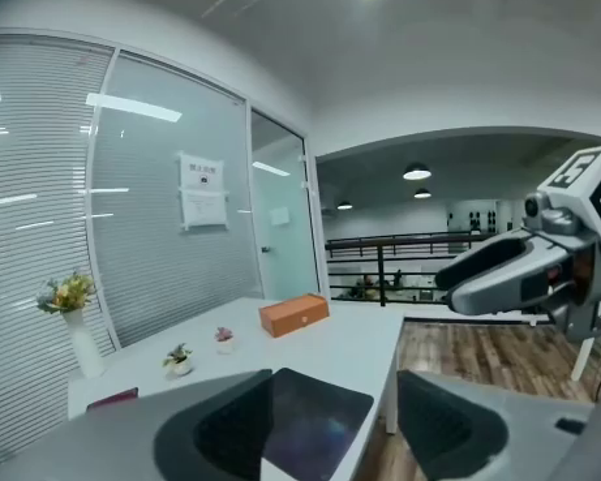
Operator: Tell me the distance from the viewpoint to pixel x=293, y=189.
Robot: 2.58 meters
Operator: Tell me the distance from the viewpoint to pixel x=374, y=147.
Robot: 2.33 meters
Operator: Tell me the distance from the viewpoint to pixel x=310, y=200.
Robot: 2.50 meters
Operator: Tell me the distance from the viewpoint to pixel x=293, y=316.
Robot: 0.67 meters
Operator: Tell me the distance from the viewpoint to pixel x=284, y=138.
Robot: 2.38 meters
